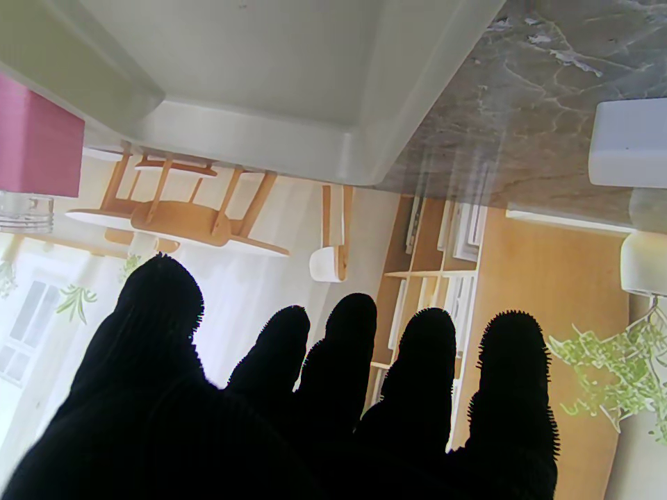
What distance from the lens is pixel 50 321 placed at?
1.782 ft

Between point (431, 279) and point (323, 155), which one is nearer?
point (323, 155)

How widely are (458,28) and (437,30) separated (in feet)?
0.034

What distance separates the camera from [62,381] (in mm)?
504

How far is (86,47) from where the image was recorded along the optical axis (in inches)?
9.22

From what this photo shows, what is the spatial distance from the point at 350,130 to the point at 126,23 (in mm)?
162

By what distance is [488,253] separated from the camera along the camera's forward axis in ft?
1.579

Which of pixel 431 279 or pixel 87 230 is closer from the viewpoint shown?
pixel 431 279

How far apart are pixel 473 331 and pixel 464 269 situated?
0.246ft

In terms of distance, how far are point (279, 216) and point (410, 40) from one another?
403mm

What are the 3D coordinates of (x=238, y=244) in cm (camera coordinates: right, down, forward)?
(-13.5, -0.7, 53.0)

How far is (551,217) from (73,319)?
2.201ft

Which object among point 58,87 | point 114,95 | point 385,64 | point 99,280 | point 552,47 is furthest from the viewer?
point 99,280

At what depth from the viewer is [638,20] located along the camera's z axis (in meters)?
0.151

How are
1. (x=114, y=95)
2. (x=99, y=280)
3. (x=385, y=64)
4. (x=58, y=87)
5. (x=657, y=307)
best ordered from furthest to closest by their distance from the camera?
(x=99, y=280) → (x=657, y=307) → (x=114, y=95) → (x=58, y=87) → (x=385, y=64)

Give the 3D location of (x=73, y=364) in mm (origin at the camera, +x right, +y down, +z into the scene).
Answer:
(-370, 164, 508)

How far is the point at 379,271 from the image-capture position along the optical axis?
490 mm

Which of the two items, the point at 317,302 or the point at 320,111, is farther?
the point at 317,302

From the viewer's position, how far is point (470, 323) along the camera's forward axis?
452 mm

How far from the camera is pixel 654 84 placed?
7.45 inches

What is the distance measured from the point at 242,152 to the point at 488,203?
1.046ft

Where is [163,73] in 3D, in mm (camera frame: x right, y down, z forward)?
(-122, -127, 265)

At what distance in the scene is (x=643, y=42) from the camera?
6.40 inches
